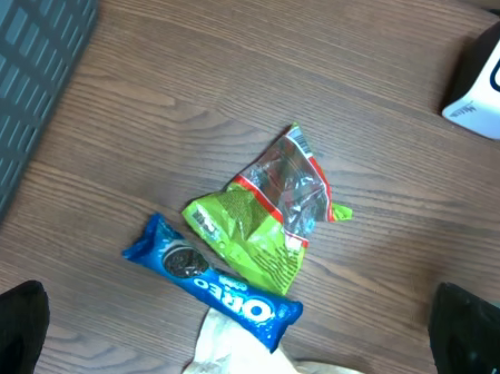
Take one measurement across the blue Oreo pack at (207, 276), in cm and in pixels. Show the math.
Actual span: about 17.9 cm
Opposite edges: (142, 235), (285, 326)
Apparent span = sqrt((285 - 142)^2 + (326 - 235)^2) = 169 px
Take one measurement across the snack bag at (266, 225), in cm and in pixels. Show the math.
Actual span: about 13.8 cm
Opposite edges: (224, 259), (325, 180)
Apparent span = sqrt((325 - 224)^2 + (259 - 180)^2) = 128 px
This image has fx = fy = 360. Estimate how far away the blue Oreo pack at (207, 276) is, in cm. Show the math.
Depth = focal length * actual span / apparent span = 360 * 17.9 / 169 = 38.1 cm
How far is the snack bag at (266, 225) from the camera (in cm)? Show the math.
Depth = focal length * actual span / apparent span = 360 * 13.8 / 128 = 38.8 cm
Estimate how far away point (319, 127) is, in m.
0.44
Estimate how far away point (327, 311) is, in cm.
42.0
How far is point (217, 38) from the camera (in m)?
0.44
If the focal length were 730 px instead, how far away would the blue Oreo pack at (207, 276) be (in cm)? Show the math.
Depth = focal length * actual span / apparent span = 730 * 17.9 / 169 = 77.3 cm
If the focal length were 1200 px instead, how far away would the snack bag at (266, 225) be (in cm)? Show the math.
Depth = focal length * actual span / apparent span = 1200 * 13.8 / 128 = 129.4 cm
